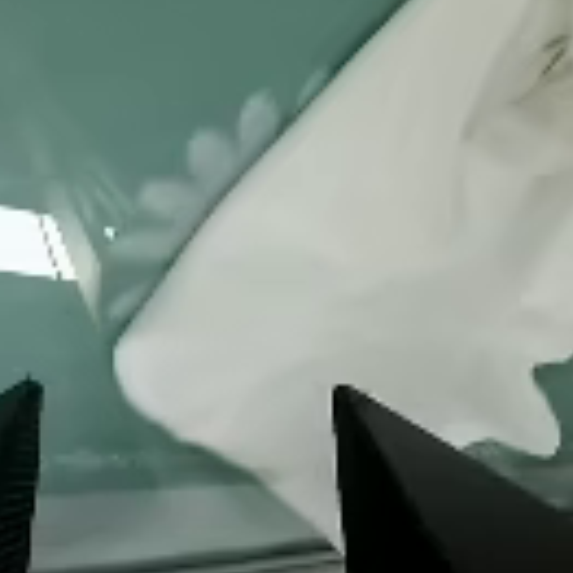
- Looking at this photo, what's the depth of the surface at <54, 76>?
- ~25.8 cm.
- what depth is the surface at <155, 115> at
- ~28.6 cm.
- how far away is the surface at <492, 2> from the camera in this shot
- ~34.0 cm.
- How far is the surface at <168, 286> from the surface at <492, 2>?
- ~13.8 cm.
